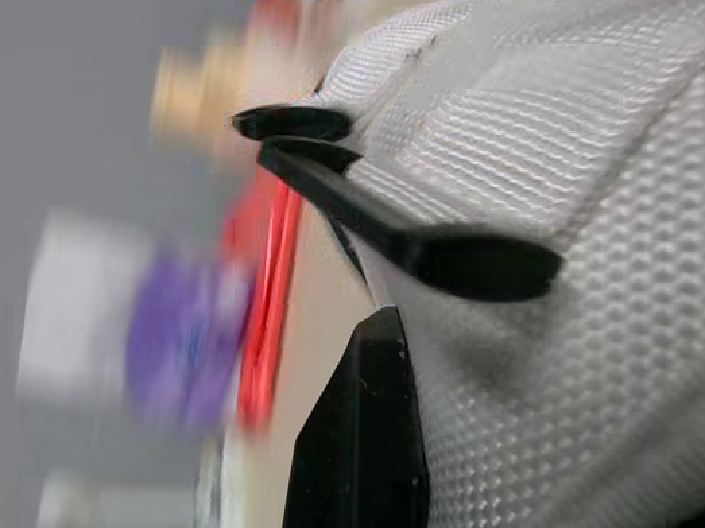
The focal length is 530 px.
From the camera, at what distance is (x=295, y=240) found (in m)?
0.410

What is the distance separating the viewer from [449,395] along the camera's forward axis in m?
0.061

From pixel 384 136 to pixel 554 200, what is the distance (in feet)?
0.099

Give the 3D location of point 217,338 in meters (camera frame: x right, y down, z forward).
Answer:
(-0.101, 0.056, 0.397)

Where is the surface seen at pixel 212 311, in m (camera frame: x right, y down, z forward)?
(-0.104, 0.036, 0.397)

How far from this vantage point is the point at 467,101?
73 mm

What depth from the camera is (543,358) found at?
2.18 inches

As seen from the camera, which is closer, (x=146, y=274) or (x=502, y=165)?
(x=502, y=165)

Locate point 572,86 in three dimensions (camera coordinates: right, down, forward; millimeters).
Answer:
(26, -21, 63)

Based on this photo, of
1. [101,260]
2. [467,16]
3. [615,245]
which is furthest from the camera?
[101,260]

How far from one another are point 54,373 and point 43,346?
0.022 meters

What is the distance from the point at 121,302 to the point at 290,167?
0.376 meters

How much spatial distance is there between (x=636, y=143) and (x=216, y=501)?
1.560ft

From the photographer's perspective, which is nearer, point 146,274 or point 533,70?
point 533,70

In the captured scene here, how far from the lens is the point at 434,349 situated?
0.210 feet

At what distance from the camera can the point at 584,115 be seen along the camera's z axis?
2.37 inches

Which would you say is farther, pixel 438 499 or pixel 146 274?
pixel 146 274

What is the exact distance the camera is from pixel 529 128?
0.209 ft

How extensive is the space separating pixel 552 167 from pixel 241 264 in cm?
37.5

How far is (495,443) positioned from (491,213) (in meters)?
0.026

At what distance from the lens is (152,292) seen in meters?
0.403

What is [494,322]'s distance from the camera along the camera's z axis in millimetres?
59

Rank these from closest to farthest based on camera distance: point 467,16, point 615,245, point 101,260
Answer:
point 615,245 < point 467,16 < point 101,260
